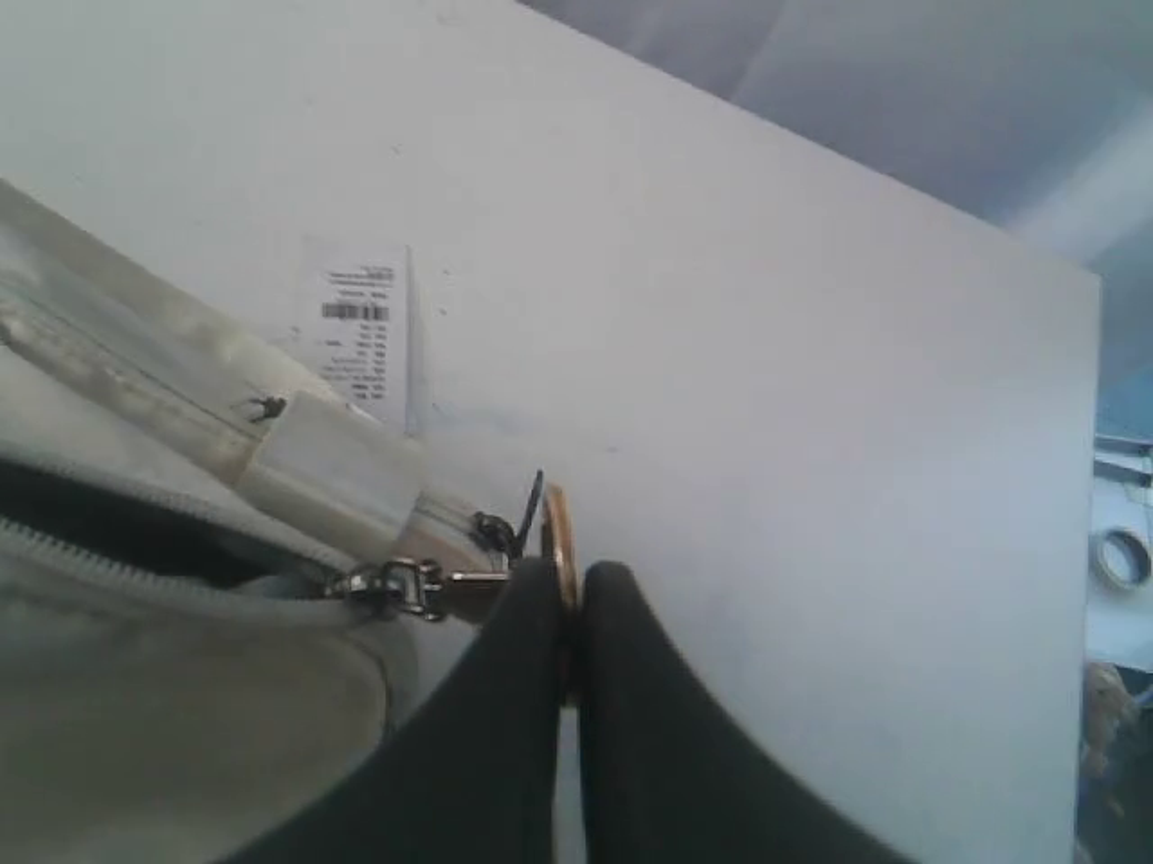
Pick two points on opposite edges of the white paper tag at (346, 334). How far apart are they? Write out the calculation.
Physical size ≈ 5.1 cm
Edge pixels: (295, 333), (408, 337)
Apparent size = √((408 − 295)² + (337 − 333)²) = 113 px
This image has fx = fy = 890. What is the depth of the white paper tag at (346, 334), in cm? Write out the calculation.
Depth = focal length × physical size / apparent size = 890 × 5.1 / 113 = 40.2 cm
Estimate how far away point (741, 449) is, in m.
0.451
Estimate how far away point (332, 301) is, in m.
0.423
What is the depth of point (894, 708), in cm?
41.8
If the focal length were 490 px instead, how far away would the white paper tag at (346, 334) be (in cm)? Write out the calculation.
Depth = focal length × physical size / apparent size = 490 × 5.1 / 113 = 22.1 cm
